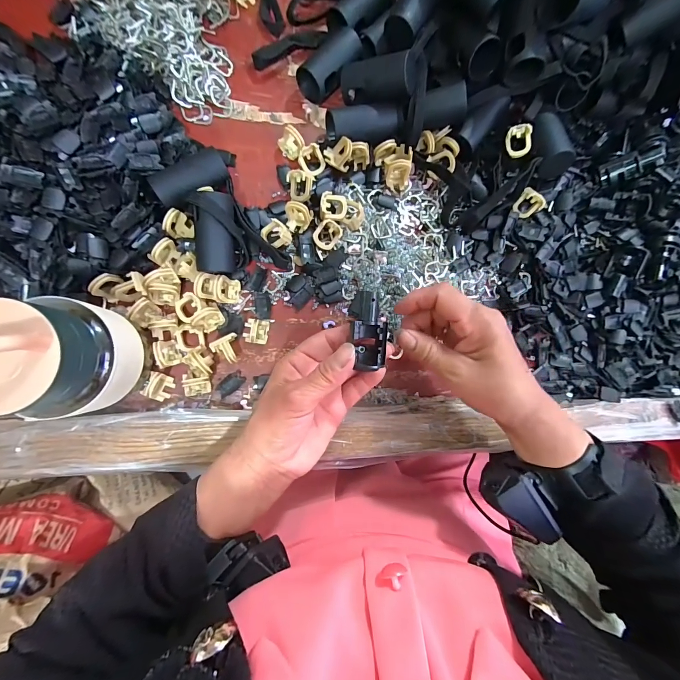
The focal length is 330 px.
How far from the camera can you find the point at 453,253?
317 millimetres

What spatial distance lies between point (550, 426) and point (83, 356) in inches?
11.75

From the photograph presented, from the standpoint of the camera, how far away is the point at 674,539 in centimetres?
21.8

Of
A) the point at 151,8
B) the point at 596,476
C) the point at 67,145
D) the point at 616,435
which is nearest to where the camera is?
the point at 596,476

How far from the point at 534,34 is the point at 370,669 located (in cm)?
42.9

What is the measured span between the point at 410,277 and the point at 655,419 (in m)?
0.289

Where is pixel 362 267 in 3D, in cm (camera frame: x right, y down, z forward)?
(2.1, -6.7, 30.2)

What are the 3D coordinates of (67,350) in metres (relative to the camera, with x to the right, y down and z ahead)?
(-0.149, 0.006, 0.178)

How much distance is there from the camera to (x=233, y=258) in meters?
0.275

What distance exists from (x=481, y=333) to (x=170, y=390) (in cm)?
25.4

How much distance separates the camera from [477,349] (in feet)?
0.720

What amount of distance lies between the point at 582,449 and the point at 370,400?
159 millimetres

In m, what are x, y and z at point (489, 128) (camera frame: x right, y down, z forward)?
(0.143, -0.204, 0.313)

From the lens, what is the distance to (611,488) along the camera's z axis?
21.7 centimetres

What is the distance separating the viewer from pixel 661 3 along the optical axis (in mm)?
259

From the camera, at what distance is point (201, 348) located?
0.277m

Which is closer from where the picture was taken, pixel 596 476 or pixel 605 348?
pixel 596 476

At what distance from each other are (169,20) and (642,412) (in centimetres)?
57.0

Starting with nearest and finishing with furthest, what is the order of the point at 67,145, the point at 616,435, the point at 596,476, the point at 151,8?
the point at 596,476 < the point at 67,145 < the point at 151,8 < the point at 616,435

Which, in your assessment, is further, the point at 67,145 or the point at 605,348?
the point at 605,348

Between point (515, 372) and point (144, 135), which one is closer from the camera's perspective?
point (515, 372)

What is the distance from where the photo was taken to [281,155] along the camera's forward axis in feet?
0.998

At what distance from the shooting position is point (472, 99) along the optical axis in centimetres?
29.7
